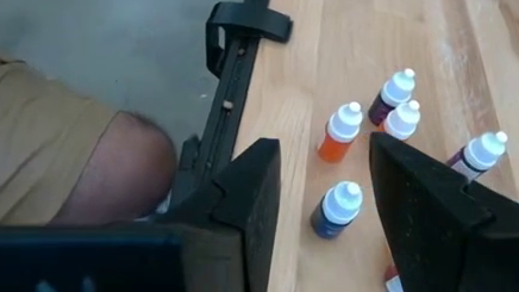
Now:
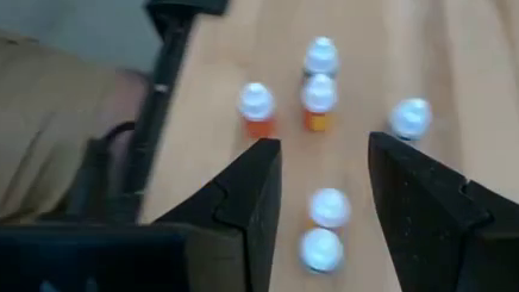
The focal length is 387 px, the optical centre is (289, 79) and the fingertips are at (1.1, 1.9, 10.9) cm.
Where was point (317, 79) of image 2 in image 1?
[408, 106]
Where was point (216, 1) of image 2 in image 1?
[280, 29]
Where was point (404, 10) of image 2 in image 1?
[447, 58]
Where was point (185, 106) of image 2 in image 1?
[254, 125]
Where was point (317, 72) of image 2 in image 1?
[397, 102]
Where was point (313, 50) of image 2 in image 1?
[396, 81]
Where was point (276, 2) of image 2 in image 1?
[334, 38]
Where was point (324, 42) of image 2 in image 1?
[410, 73]
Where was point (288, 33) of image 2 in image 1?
[348, 68]
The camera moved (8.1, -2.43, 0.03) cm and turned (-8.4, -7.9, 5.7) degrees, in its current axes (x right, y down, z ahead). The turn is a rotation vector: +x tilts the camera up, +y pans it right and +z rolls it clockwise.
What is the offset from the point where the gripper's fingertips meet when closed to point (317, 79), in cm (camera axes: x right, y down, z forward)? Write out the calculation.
In image 1: (408, 106)
Lens distortion: small
With the camera's turn undone = (408, 106) rotated by (8.4, 7.9, -5.7) degrees = (469, 34)
Disparity in x = 469 - 317 = 152 px
Pixels from centre = 469 - 289 = 180 px
Depth = (focal length · move right - pixels from centre · move ahead) / disparity = (387 · 8.1 - 180 · 0.03) / 152 = (3134.7 - 5.4) / 152 = 3129.3 / 152 = 20.6 cm
Right of the camera = (x - centre x) · depth / focal length = (317 - 289) · 20.6 / 387 = 1.5 cm
Down from the camera = (y - centre y) · depth / focal length = (79 - 79) · 20.6 / 387 = 0.0 cm
Offset = (right, down, depth) - fingertips = (1.5, 0.0, 20.6) - (1.1, 1.9, 10.9) = (0.4, -1.9, 9.7) cm
Between the fingers? no
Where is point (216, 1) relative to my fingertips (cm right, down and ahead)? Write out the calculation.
In image 1: (280, 29)
Lens distortion: small
With the camera's turn undone = (280, 29) rotated by (8.4, 7.9, -5.7) degrees = (326, -32)
Disparity in x = 326 - 216 = 110 px
Pixels from centre = 326 - 289 = 37 px
Depth = (focal length · move right - pixels from centre · move ahead) / disparity = (387 · 8.1 - 37 · 0.03) / 110 = (3134.7 - 1.11) / 110 = 3133.59 / 110 = 28.5 cm
Right of the camera = (x - centre x) · depth / focal length = (216 - 289) · 28.5 / 387 = -5.4 cm
Down from the camera = (y - centre y) · depth / focal length = (1 - 79) · 28.5 / 387 = -5.7 cm
Offset = (right, down, depth) - fingertips = (-5.4, -5.7, 28.5) - (1.1, 1.9, 10.9) = (-6.5, -7.6, 17.6) cm
Between the fingers? no
